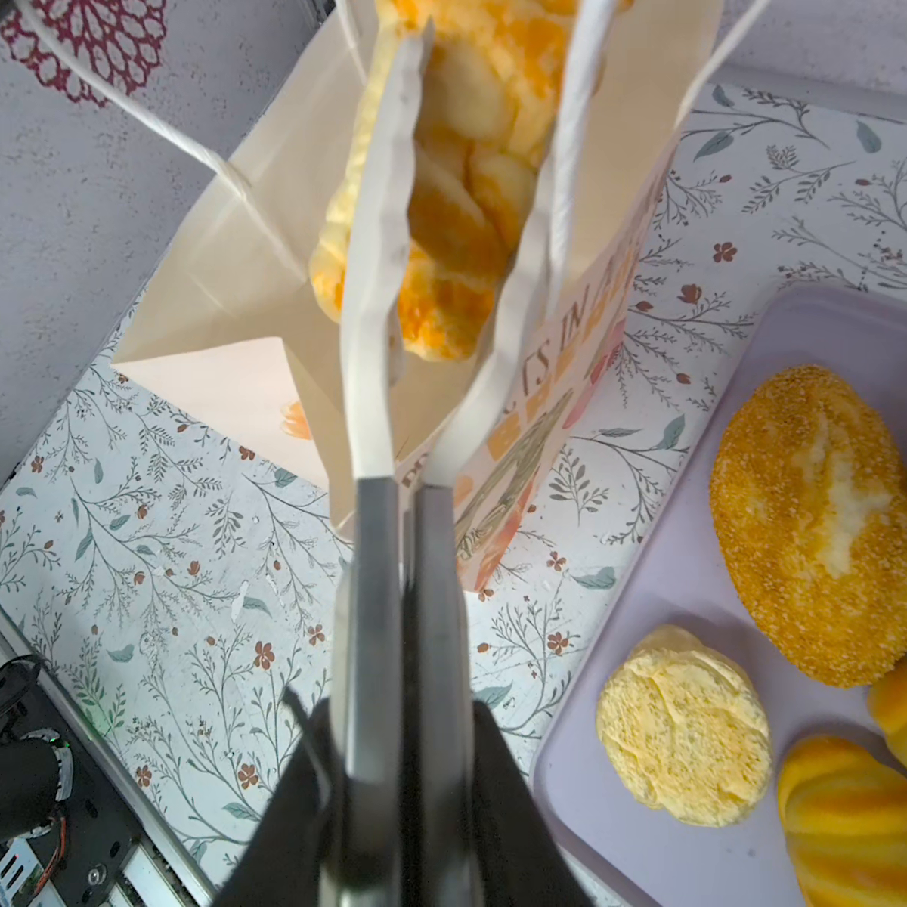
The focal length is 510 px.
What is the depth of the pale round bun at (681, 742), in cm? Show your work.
Real span ~ 8.4 cm
Opposite edges: (636, 799), (741, 670)
Span in the image = sqrt((741 - 636)**2 + (799 - 670)**2) = 166 px
Distance = focal length * real span / span in the image = 510 * 8.4 / 166 = 25.8 cm
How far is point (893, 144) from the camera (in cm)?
37.1
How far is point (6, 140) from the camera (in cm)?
46.8
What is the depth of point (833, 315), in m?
0.344
